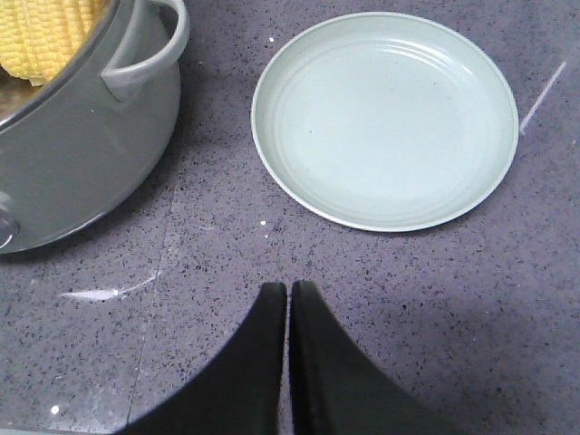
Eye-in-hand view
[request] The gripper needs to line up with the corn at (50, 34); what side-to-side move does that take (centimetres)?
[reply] For the corn at (50, 34): 13.8 centimetres to the left.
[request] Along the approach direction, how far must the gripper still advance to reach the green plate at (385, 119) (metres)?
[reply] Around 0.255 metres to go.
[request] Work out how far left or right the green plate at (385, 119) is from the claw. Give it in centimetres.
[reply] Looks like 7.8 centimetres to the right.
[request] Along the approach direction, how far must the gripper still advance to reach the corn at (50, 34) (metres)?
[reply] Looks like 0.185 metres.
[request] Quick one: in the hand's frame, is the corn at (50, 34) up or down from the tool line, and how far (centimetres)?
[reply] The gripper's vertical error to the corn at (50, 34), expressed in its own frame, is 6.7 centimetres up.
